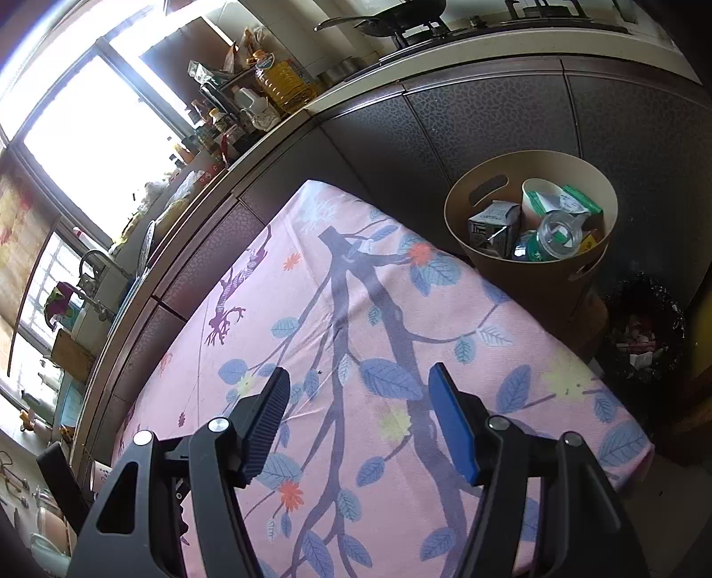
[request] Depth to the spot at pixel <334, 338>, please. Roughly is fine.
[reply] 10 in.
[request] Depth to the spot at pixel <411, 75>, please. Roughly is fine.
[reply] 17 in.
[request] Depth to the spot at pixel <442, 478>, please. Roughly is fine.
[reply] 5 in.
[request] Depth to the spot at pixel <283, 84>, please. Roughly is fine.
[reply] 31 in.
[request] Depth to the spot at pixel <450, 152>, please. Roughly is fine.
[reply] 23 in.
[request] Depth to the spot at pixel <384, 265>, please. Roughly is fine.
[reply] 10 in.
